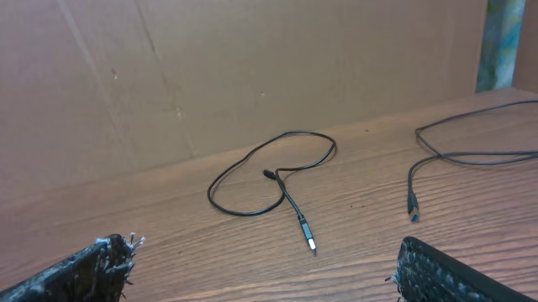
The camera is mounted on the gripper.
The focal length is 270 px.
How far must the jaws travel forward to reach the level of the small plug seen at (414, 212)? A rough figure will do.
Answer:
approximately 20 centimeters
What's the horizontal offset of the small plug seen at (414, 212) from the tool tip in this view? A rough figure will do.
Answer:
right by 18 centimeters
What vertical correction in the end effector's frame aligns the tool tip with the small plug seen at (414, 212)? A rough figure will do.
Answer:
down by 14 centimeters
